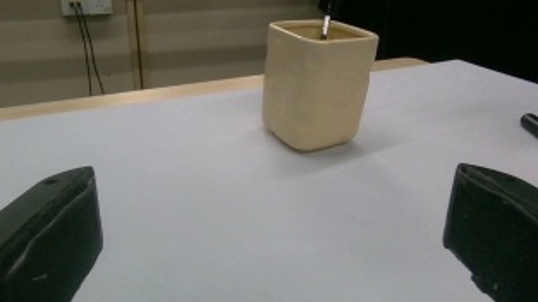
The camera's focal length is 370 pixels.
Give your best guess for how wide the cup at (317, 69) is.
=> Just about 9.5 cm.
